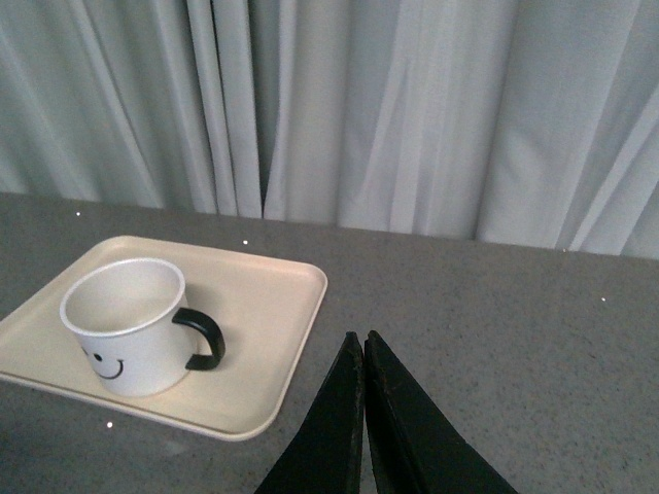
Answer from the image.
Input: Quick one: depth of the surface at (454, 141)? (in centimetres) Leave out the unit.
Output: 48.9
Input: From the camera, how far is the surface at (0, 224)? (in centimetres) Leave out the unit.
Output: 59.3
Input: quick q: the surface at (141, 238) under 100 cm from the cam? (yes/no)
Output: yes
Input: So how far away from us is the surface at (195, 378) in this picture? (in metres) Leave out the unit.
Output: 0.365
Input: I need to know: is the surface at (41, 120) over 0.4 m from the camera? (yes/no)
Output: yes
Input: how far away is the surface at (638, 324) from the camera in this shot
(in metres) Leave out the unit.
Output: 0.421
